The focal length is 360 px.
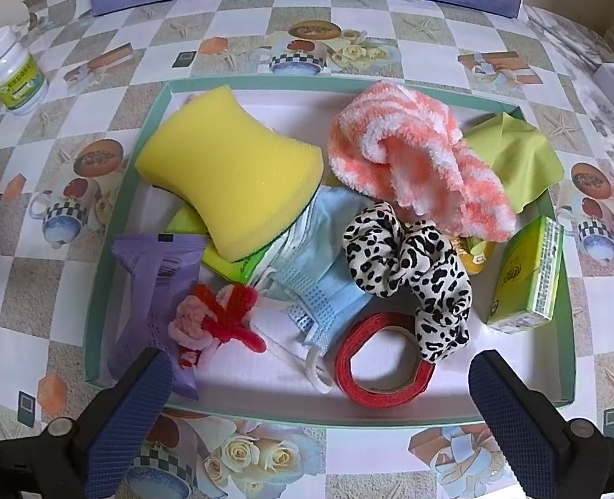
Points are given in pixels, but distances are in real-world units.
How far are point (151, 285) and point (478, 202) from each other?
0.184 metres

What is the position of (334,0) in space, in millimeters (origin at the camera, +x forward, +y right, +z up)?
(348, 31, 294)

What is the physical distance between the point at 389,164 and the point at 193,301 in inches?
5.22

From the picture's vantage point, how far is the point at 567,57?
32.5cm

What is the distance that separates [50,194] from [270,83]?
8.34 inches

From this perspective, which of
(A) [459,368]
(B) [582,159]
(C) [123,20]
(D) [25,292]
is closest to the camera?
(A) [459,368]

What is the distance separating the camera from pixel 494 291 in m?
0.214

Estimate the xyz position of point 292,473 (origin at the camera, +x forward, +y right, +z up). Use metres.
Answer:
(0.178, -0.009, -0.130)

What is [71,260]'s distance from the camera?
9.09 inches

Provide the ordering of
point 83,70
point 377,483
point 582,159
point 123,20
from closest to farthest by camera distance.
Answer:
point 377,483, point 582,159, point 83,70, point 123,20

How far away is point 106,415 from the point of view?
0.068 meters

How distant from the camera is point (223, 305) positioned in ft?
0.612

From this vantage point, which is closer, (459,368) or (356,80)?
(459,368)

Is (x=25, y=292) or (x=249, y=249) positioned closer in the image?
(x=249, y=249)

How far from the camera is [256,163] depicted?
0.182 m

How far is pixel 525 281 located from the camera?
0.174 meters

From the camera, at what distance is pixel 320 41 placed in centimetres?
31.3

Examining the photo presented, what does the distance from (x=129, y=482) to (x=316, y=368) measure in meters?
0.145

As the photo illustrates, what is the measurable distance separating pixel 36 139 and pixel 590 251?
1.740ft

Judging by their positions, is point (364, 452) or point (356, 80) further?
point (356, 80)

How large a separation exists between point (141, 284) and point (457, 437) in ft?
0.663

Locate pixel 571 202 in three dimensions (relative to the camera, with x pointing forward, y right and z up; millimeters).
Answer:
(243, 225, 40)

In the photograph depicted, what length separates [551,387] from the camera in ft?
0.594
